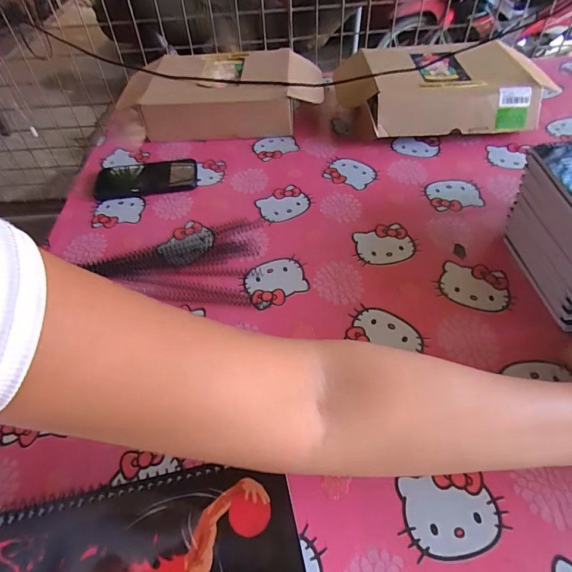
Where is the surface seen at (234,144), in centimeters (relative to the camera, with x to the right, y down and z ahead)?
(-9.6, -26.5, 73.2)

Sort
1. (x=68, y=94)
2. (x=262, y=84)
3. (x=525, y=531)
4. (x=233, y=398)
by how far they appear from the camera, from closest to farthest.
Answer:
1. (x=233, y=398)
2. (x=525, y=531)
3. (x=262, y=84)
4. (x=68, y=94)

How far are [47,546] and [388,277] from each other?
0.423m

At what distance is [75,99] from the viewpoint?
1.002 metres

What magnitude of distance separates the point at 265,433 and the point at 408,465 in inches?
4.11

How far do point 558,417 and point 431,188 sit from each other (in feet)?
1.406

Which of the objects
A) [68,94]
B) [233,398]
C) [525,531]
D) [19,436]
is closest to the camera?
[233,398]

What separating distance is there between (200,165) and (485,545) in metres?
0.625

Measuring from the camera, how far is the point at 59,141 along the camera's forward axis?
41.27 inches

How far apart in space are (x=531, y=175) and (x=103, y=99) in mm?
986

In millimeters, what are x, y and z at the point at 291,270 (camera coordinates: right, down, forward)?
(7, -20, 517)

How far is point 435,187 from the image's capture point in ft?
2.004

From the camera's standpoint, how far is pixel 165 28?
86.1 centimetres

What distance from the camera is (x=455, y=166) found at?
0.646 meters

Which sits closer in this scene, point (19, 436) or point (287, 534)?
point (287, 534)

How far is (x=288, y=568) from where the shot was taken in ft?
0.738

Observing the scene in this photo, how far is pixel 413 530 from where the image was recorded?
326 millimetres

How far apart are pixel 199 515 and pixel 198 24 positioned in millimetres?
1139

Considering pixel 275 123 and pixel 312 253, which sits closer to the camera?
pixel 312 253

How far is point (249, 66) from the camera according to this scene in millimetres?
821

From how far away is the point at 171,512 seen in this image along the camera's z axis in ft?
0.806

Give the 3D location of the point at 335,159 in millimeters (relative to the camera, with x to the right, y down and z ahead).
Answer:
(84, -216, 673)

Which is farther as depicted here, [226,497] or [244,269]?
[244,269]
